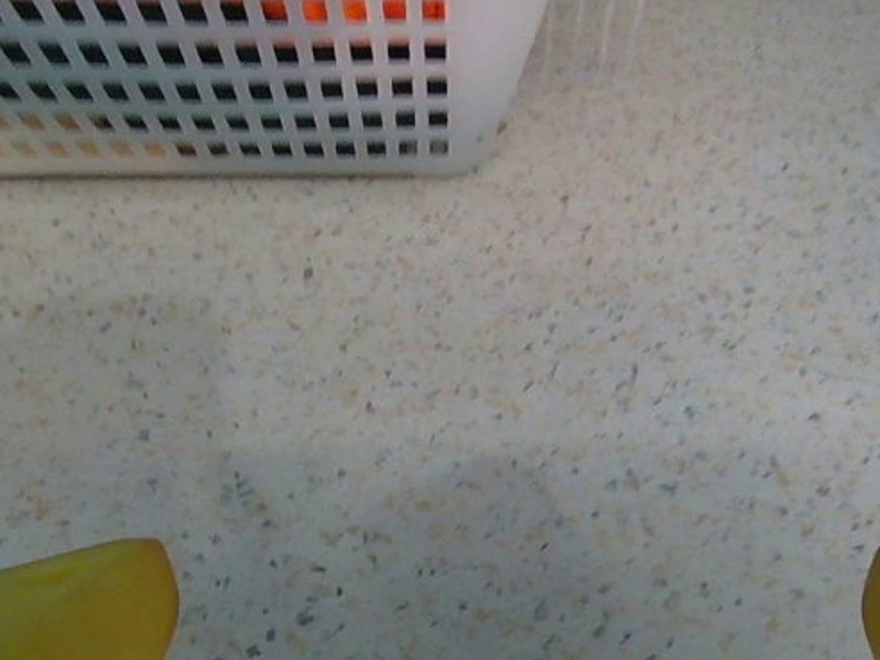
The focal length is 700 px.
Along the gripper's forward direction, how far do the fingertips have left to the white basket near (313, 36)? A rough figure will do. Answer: 5 inches
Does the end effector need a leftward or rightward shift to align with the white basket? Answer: left
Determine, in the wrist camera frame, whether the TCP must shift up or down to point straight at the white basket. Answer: up
